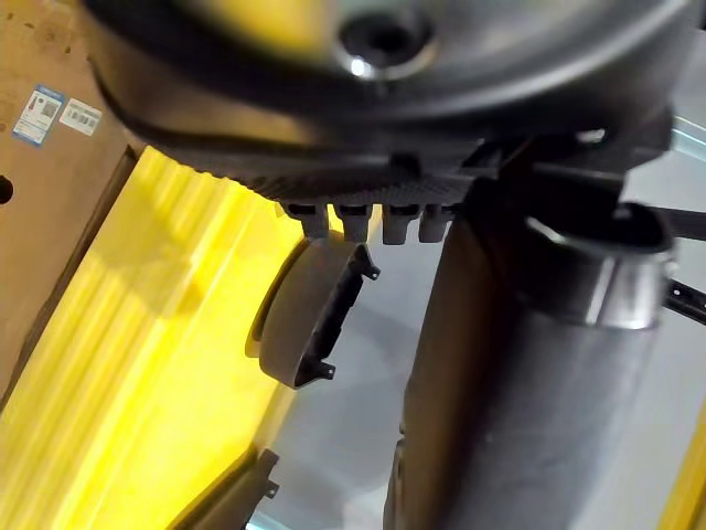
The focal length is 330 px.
Range to point [76, 459] in millimetres? A rough figure will do. Digits only. -> 127
Depth to point [72, 372], please. In millimetres, please. A rough figure will do. Digits only. -> 130
Find the real distance, not the image one, between point [420, 451] and point [389, 101]. In millimetres, please. A rough figure will do. Digits only. -> 62
